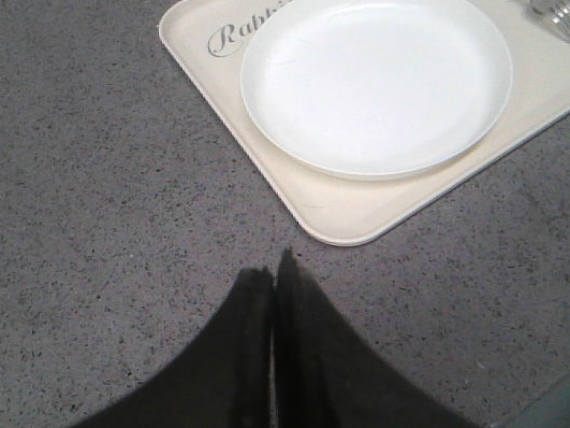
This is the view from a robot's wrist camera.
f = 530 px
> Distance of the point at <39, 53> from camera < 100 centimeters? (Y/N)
Y
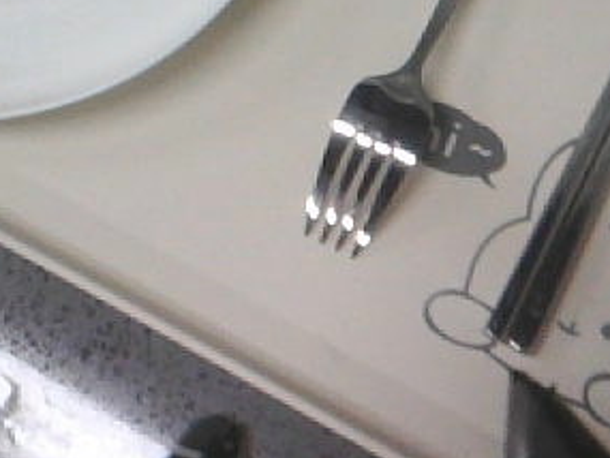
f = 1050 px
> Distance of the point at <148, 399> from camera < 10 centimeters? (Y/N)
N
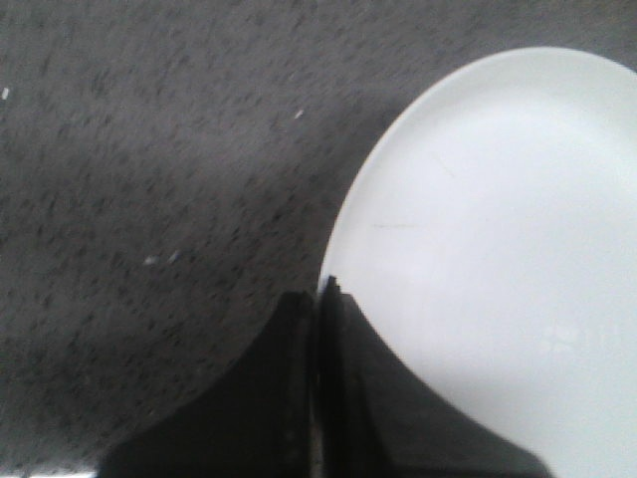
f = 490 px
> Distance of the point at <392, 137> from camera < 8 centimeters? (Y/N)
N
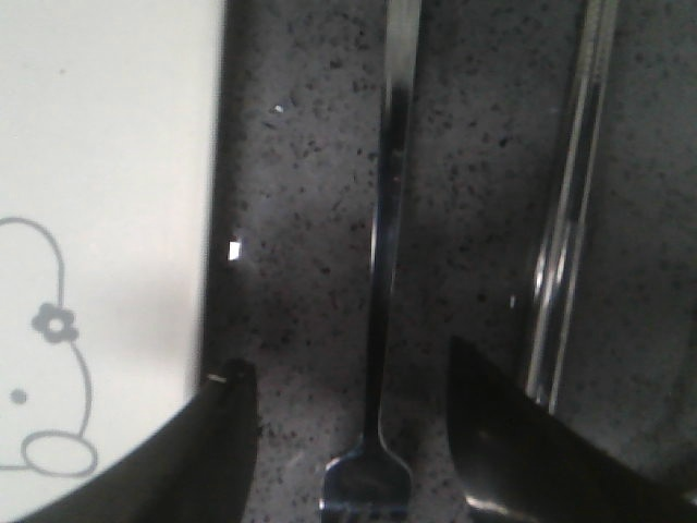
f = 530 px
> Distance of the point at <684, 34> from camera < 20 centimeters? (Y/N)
Y
